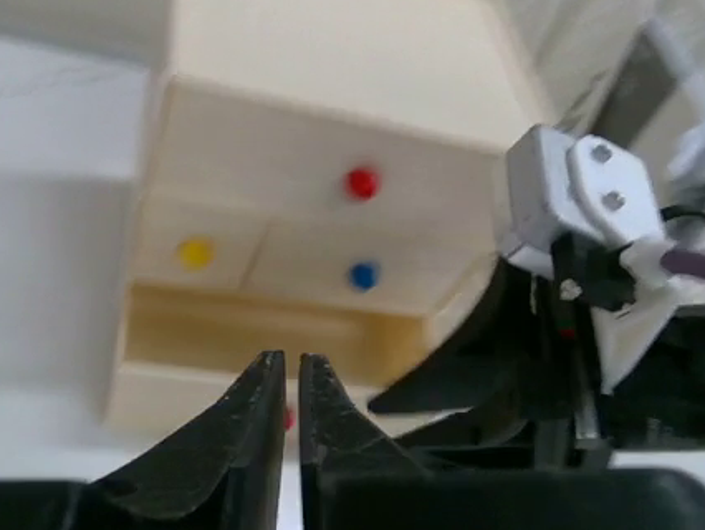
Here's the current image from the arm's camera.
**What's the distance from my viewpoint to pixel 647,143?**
Maybe 0.499 meters.

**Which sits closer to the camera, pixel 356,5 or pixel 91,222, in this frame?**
Pixel 356,5.

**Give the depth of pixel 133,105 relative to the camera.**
Approximately 0.625 meters.

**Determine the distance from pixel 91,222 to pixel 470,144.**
Looks like 0.323 meters.

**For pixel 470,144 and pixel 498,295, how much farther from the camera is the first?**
About 0.101 meters.

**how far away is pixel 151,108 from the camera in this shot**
0.401 meters, roughly.

